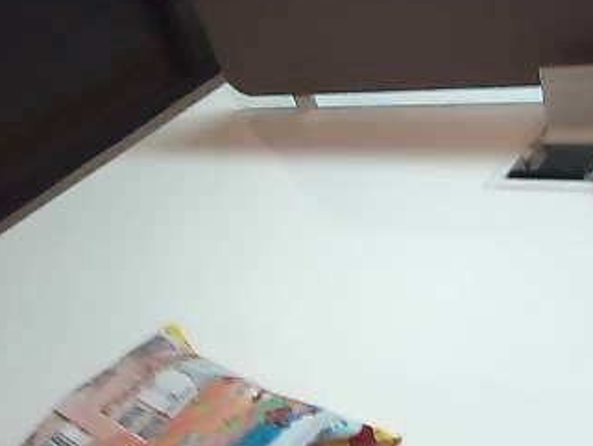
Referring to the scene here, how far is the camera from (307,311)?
0.60 meters

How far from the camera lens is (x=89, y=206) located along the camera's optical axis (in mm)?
913

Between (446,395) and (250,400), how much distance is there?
15.2 centimetres

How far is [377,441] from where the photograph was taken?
1.133 feet

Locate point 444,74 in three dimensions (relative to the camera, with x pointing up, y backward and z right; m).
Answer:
(0.143, -0.800, 0.142)

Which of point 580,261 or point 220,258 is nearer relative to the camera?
point 580,261

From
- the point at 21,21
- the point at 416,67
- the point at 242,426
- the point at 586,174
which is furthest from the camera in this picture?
the point at 21,21

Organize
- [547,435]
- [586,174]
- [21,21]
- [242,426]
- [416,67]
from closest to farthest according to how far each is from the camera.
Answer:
[242,426], [547,435], [586,174], [416,67], [21,21]

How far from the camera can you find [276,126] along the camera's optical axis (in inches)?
37.17

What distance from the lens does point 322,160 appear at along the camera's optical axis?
2.713ft

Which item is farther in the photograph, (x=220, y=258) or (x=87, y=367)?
(x=220, y=258)

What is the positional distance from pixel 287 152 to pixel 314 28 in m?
0.13

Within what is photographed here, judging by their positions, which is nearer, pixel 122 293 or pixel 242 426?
pixel 242 426

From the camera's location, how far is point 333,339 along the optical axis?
56.1 centimetres

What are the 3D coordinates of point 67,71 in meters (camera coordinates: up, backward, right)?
(0.598, -3.512, -0.892)

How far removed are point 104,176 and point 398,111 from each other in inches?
13.38

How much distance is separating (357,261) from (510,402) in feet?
0.69

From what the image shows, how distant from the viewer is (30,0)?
3.38m

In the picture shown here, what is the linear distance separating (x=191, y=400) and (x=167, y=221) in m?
0.45

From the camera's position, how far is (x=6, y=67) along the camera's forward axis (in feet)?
10.91

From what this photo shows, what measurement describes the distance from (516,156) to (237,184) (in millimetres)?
284

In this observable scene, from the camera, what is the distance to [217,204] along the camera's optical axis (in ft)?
2.67

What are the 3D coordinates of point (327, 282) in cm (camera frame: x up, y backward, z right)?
(-4.4, -62.6, 2.3)
